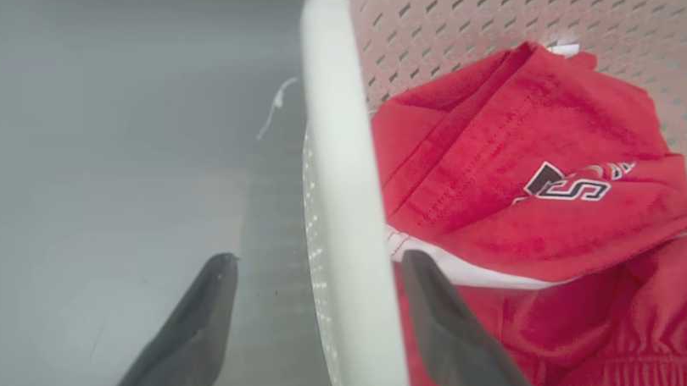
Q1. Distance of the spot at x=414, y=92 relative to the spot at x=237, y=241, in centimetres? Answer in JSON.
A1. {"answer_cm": 12.4}

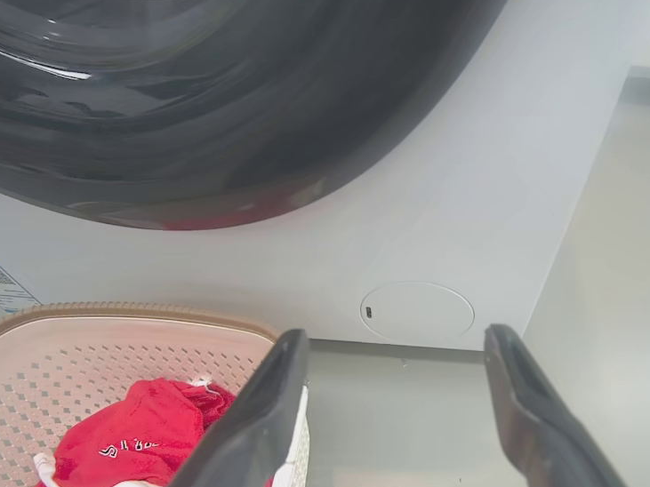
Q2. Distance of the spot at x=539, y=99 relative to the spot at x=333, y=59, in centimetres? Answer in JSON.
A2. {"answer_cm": 10.6}

